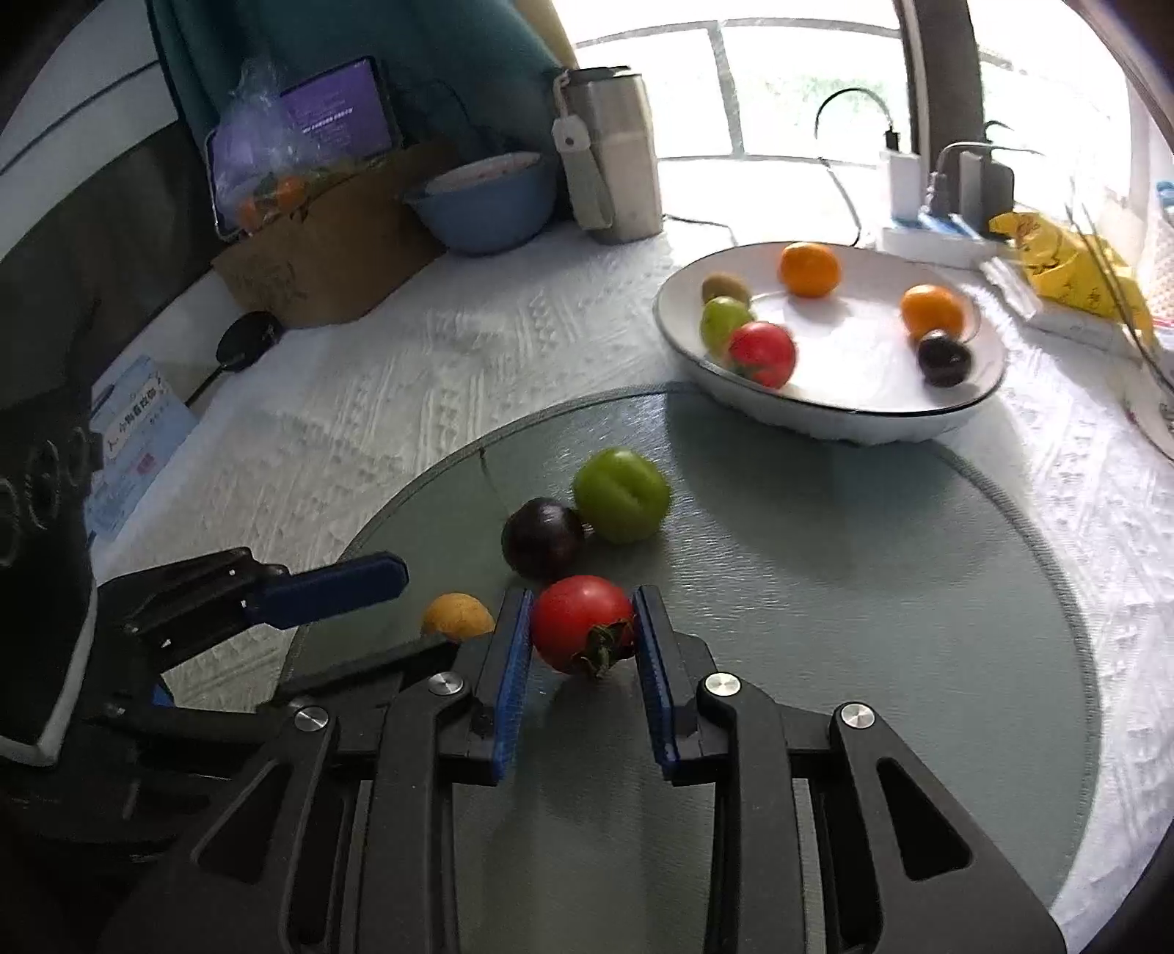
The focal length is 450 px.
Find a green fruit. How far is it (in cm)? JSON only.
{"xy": [621, 495], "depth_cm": 14.1}
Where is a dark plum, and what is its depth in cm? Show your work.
Pixel: (543, 537)
Edge pixels: (519, 576), (564, 505)
Span in the image = √((564 - 519)² + (576 - 505)²) = 84 px
Physical span ≈ 2.8 cm
Depth = focal length × physical span / span in the image = 450 × 2.8 / 84 = 15.0 cm
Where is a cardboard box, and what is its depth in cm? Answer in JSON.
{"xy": [322, 249], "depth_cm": 32.3}
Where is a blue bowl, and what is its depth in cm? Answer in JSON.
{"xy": [483, 201], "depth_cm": 34.4}
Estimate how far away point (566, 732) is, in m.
0.119
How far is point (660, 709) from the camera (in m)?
0.077
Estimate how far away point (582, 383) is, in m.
0.232
